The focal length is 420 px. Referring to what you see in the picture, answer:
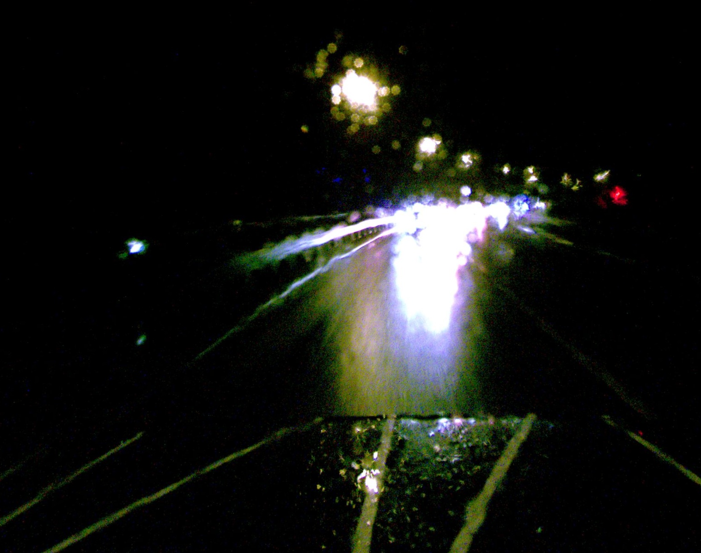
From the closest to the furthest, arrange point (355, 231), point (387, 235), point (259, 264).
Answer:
1. point (259, 264)
2. point (355, 231)
3. point (387, 235)

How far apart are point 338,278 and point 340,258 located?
3.18 meters

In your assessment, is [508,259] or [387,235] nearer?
[508,259]

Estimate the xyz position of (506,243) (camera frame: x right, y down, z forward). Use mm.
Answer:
(6180, -1254, 16091)

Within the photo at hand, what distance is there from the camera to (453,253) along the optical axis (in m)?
13.3

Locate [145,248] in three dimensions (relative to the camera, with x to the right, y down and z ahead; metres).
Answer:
(-3.86, -0.56, 8.32)

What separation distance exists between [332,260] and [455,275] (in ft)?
13.2

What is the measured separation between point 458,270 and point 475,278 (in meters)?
1.05

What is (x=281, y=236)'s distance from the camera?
17555 millimetres

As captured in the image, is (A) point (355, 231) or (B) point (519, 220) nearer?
(A) point (355, 231)

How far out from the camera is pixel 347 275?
10.0 meters

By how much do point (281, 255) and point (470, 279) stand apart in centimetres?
405

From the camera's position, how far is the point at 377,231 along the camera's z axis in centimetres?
2337

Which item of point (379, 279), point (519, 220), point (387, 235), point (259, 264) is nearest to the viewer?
point (259, 264)

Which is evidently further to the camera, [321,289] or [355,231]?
[355,231]

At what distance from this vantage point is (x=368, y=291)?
8.17 m

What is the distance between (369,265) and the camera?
1149 cm

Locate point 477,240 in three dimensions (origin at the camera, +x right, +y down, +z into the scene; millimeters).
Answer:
(5417, -1478, 17506)

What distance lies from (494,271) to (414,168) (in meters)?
42.4

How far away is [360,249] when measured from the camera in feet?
49.9

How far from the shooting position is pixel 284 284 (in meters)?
8.84

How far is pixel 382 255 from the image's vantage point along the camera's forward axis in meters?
13.5

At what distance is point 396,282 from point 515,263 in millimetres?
3937
